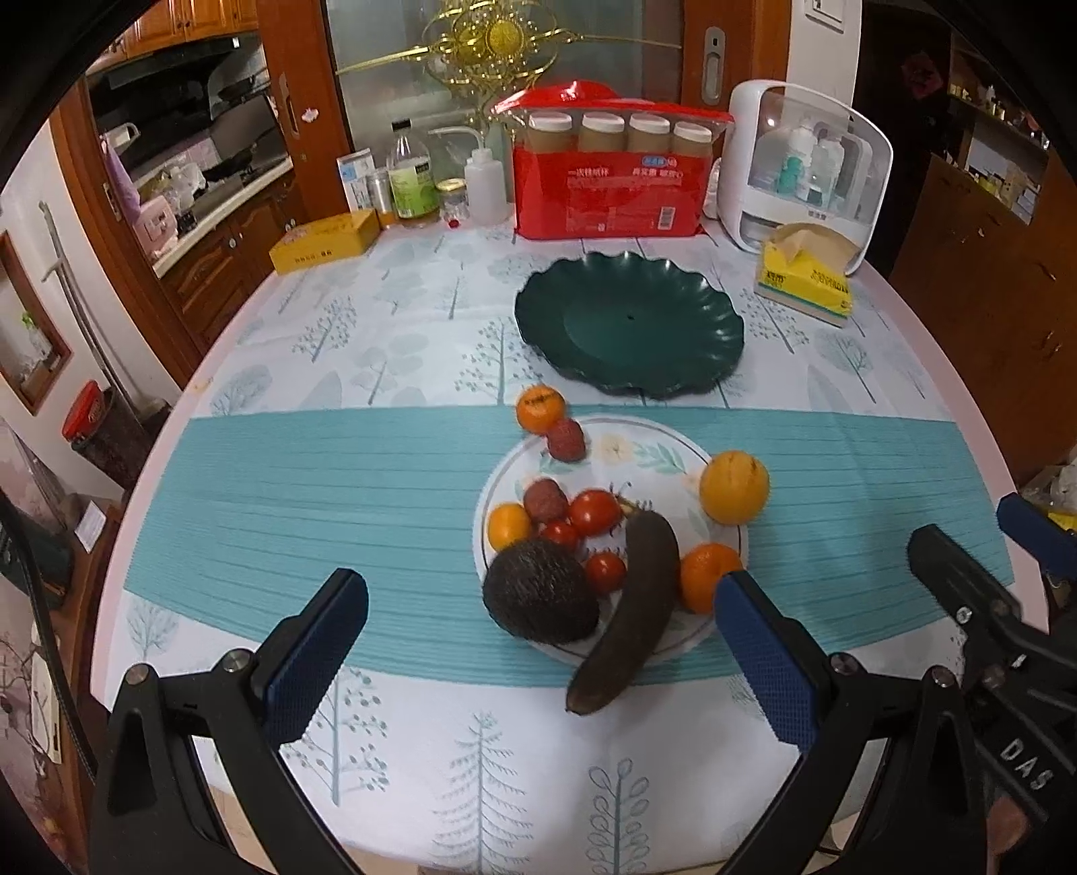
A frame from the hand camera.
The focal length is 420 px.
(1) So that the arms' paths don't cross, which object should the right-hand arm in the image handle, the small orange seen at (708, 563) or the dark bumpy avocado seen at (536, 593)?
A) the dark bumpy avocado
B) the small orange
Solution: B) the small orange
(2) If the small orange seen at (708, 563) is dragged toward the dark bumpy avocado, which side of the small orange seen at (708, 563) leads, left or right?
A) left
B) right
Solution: A) left
